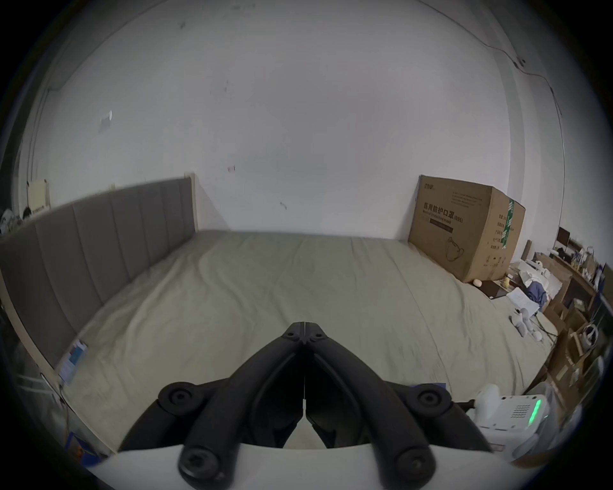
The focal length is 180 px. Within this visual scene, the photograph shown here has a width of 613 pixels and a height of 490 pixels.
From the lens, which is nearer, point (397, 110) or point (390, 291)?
point (390, 291)

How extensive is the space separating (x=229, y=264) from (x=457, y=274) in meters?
1.108

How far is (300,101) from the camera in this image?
85.9 cm

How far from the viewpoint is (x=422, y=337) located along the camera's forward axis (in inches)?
15.58

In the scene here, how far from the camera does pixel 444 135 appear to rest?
36.93 inches

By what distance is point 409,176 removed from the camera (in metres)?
1.070

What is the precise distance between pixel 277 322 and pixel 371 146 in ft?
3.608

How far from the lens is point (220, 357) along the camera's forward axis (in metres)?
0.312

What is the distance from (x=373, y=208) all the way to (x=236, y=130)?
1007mm

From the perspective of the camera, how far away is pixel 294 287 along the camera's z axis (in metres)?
0.591

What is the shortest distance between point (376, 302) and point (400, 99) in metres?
1.282

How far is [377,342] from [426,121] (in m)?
1.409

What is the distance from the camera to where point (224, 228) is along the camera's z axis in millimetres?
1122

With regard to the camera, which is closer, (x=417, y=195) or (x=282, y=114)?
(x=282, y=114)

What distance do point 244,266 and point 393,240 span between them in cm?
99.4

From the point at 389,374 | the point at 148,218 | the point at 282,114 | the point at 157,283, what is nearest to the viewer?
the point at 389,374

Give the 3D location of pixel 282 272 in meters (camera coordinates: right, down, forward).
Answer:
(-0.091, 0.101, 0.674)

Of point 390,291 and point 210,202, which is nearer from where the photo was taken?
point 390,291

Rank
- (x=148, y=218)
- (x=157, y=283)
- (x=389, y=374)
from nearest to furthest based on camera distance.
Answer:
(x=389, y=374)
(x=157, y=283)
(x=148, y=218)

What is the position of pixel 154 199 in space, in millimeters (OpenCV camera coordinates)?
(-679, -205, 602)

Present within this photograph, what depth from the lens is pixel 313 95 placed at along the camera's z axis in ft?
2.772

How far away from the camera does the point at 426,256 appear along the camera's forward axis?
0.954m

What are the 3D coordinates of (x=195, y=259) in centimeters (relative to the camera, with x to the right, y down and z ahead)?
(-48.1, 5.9, 69.3)
